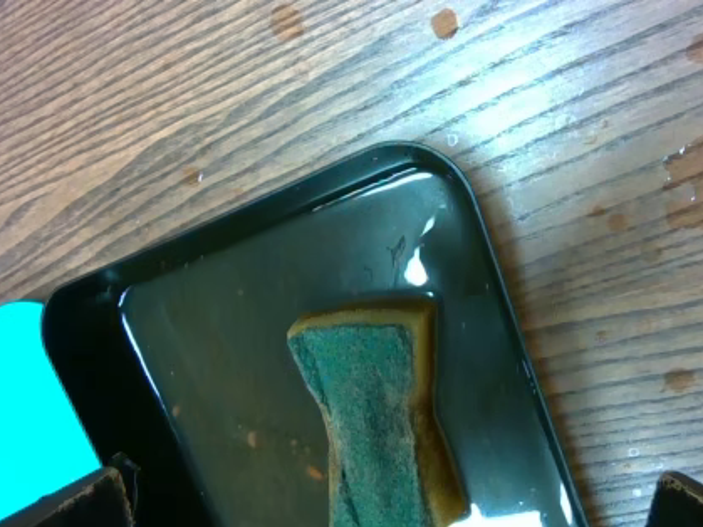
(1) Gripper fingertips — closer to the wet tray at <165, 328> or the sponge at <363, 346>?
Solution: The sponge
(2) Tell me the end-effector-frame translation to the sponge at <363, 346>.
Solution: Left: 0.9 cm; down: 2.7 cm; forward: 10.3 cm
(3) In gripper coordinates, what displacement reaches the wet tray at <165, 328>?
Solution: Left: 10.3 cm; down: 4.5 cm; forward: 15.1 cm
